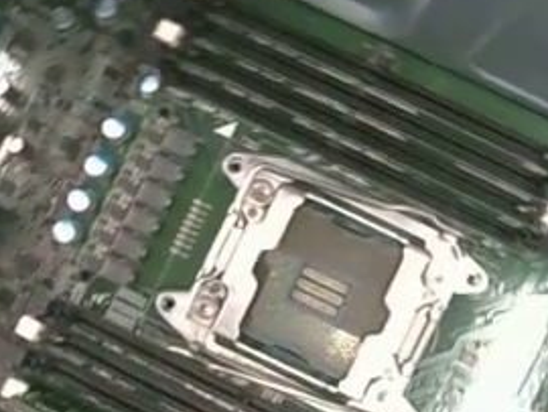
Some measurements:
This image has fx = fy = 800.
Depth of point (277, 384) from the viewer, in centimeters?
28.3cm.
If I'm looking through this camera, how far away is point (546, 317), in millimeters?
292mm.
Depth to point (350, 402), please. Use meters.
0.286m.
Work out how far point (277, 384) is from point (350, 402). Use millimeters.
27mm.
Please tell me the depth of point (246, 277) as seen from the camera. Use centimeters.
28.3cm.
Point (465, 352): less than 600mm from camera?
Yes.
